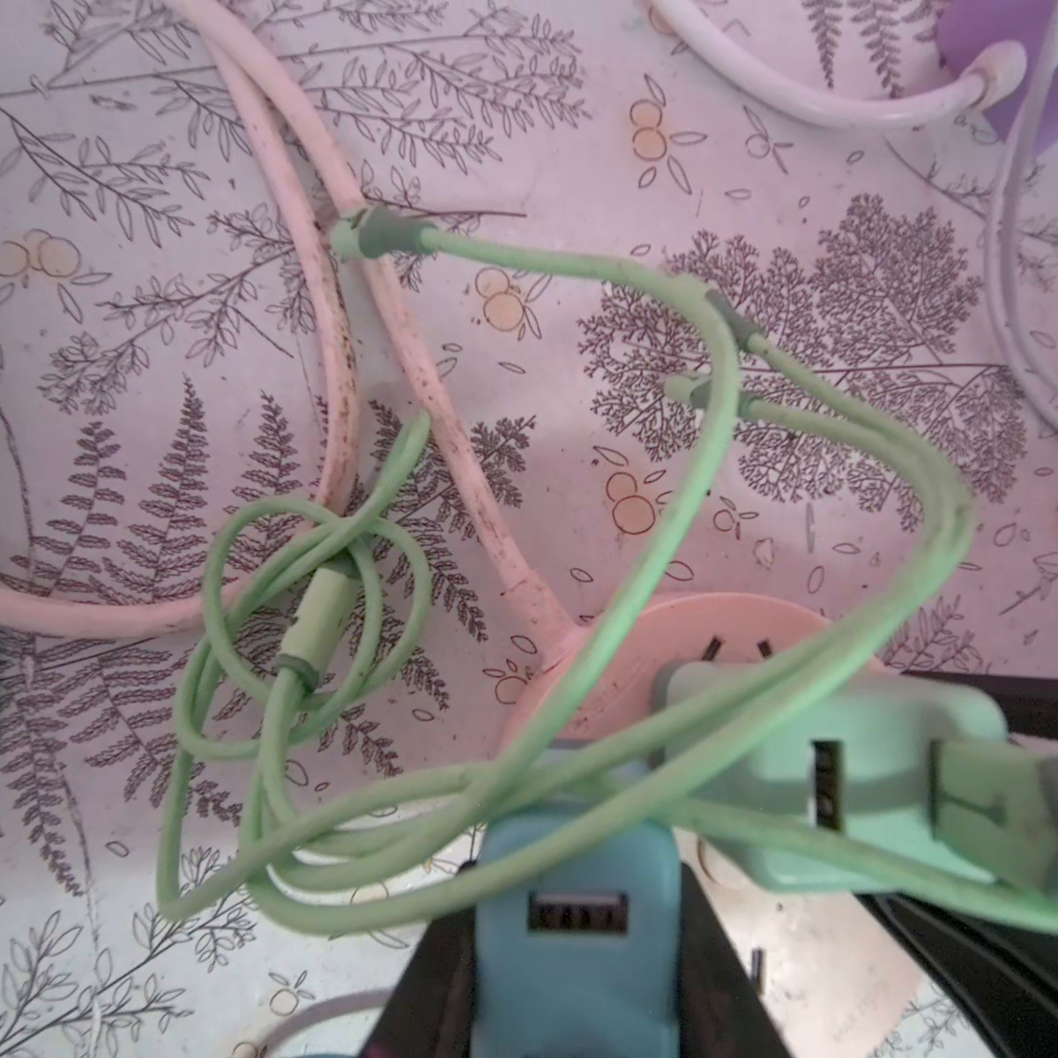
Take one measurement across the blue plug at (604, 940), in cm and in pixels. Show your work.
True size ~ 2.4 cm
Edges: (475, 938), (678, 942)
Apparent size = sqrt((678 - 475)**2 + (942 - 938)**2) = 203 px
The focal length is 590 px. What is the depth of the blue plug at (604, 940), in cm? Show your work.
Distance from the camera = focal length * true size / apparent size = 590 * 2.4 / 203 = 7.0 cm
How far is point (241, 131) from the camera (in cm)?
14.8
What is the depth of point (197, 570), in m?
0.140
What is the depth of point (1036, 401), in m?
0.171
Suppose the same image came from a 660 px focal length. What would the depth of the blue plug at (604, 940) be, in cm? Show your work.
Distance from the camera = focal length * true size / apparent size = 660 * 2.4 / 203 = 7.8 cm
